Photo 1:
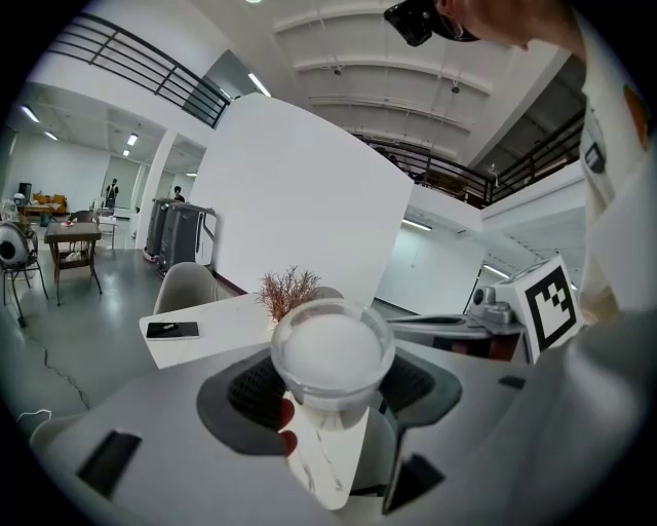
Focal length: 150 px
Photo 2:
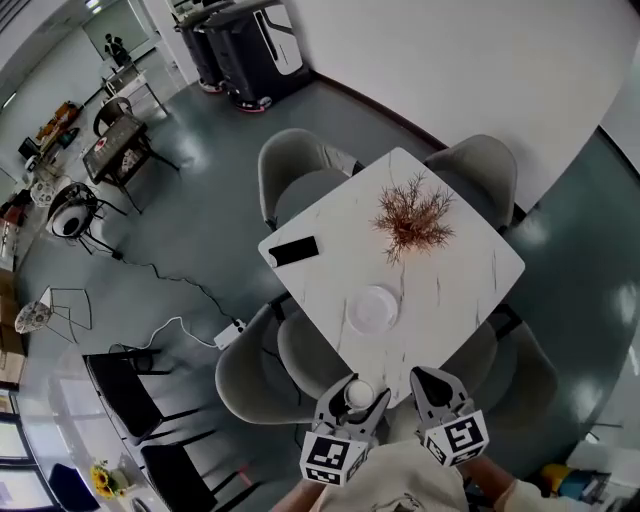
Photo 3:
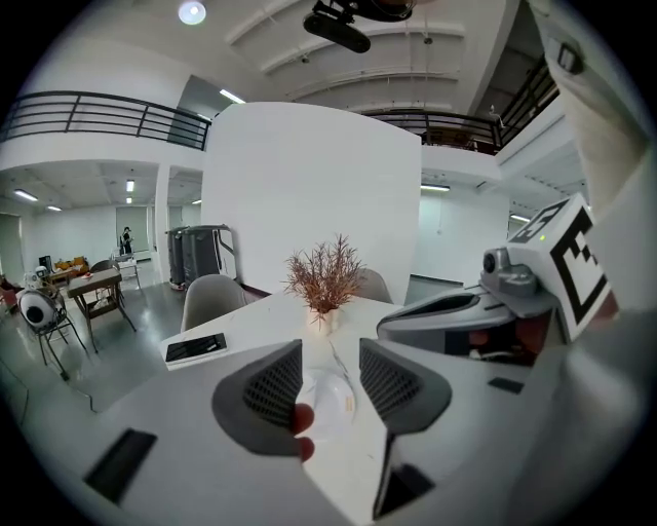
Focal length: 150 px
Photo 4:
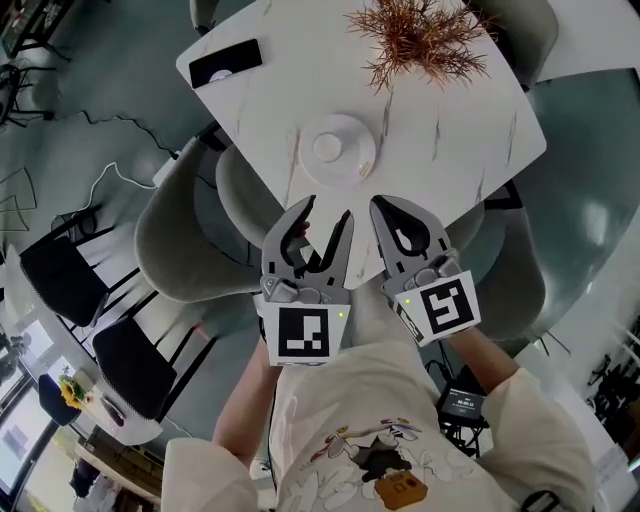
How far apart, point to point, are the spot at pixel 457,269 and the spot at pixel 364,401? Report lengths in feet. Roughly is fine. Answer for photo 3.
That's roughly 14 ft.
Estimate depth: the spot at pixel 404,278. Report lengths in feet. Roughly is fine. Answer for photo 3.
Somewhere near 5 ft.
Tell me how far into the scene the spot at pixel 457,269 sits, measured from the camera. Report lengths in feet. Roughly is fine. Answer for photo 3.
11 ft, roughly.
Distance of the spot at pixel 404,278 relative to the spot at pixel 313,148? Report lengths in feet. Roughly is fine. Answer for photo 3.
Best guess: 6 ft.
